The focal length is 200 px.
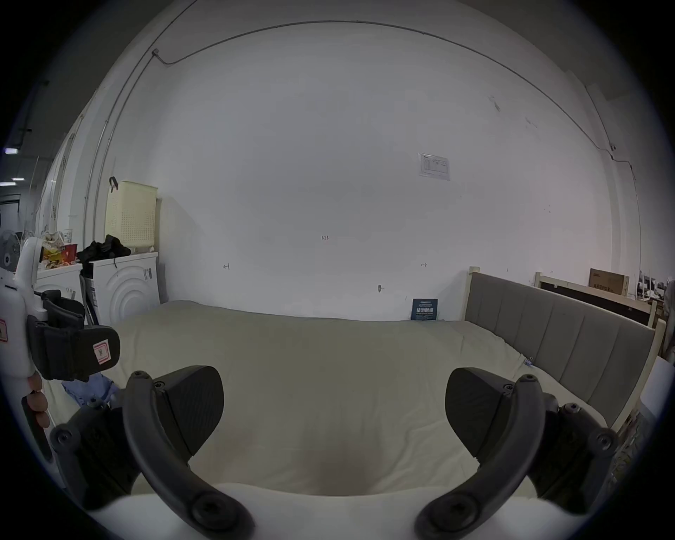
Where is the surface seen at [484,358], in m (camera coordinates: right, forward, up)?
(0.588, 0.610, -0.354)

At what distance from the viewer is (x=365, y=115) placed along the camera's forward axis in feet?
3.402

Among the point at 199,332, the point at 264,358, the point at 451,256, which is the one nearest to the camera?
the point at 264,358

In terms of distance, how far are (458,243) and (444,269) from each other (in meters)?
0.194

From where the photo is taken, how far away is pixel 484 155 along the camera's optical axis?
1035 millimetres

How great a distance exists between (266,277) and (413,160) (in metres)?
1.173

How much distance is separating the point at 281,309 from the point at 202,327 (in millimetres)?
499

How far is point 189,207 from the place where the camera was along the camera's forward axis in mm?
1138

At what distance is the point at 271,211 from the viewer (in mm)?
1135

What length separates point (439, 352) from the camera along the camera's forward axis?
0.723 m

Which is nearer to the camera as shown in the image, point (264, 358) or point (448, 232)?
point (264, 358)

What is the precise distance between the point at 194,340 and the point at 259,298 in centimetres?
54.4

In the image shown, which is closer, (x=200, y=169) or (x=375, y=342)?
(x=375, y=342)

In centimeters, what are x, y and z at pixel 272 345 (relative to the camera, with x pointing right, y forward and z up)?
(-27.2, 76.6, -31.2)

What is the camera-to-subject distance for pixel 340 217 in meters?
1.133

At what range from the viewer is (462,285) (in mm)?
1159

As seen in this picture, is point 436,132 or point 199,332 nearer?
point 199,332

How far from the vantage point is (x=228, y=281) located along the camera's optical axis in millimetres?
1193

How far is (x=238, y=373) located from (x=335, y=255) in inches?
31.86

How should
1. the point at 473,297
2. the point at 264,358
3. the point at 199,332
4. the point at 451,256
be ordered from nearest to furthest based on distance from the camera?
the point at 264,358 < the point at 199,332 < the point at 473,297 < the point at 451,256

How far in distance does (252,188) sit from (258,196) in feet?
0.247

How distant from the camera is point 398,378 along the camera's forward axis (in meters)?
0.574

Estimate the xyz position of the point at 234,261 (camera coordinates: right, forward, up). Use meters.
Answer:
(-0.664, 1.177, 0.058)
